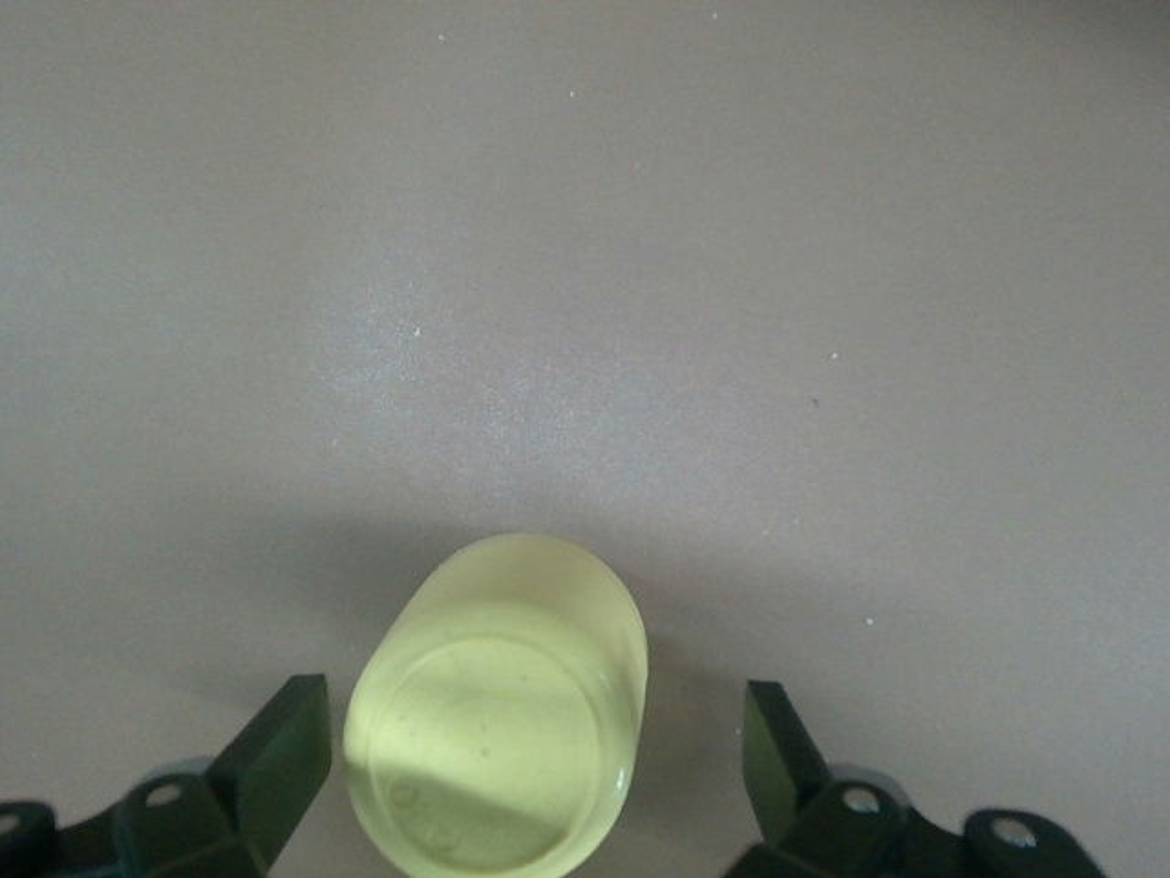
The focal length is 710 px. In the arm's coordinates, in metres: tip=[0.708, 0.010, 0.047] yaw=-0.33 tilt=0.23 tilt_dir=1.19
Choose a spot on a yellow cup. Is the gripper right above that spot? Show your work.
Yellow cup: at (503, 725)
Spot straight below the gripper: (543, 699)
Error right in the image ≈ -0.005 m
Error up in the image ≈ 0.003 m
Image right, in the arm's axes = (cos(yaw), sin(yaw)) = (cos(-0.33), sin(-0.33)) = (0.946, -0.324)
Image up, in the arm's axes = (-sin(yaw), cos(yaw)) = (0.324, 0.946)
Move = error right × image right + error up × image up = -0.005 × (0.946, -0.324) + 0.003 × (0.324, 0.946) = (-0.004, 0.004) m
Goal = tip + move = (0.708, 0.010) + (-0.004, 0.004) = (0.704, 0.014) m
Distance to move = √((-0.004)² + 0.004²) = 0.006 m
Lined up (within 0.02 m)? 0.006 < 0.02, so yes
